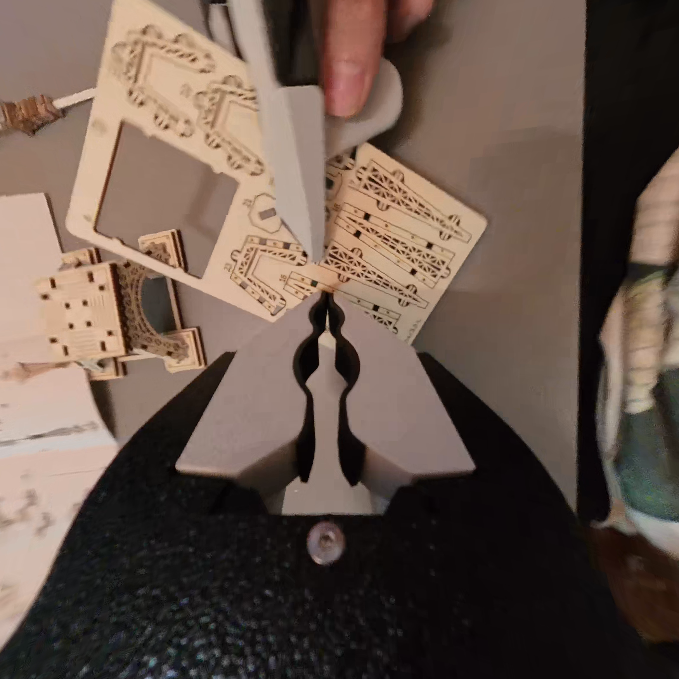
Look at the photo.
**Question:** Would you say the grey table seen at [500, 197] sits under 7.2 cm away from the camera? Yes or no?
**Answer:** No.

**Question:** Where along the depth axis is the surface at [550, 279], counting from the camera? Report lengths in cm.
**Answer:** ~15.6 cm.

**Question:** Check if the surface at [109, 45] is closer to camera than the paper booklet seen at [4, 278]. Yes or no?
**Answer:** Yes.

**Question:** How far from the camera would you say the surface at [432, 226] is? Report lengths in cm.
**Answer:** ~14.8 cm.

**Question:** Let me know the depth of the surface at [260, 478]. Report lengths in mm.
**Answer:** ~66 mm.

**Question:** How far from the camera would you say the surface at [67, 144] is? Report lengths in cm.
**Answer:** ~18.1 cm.

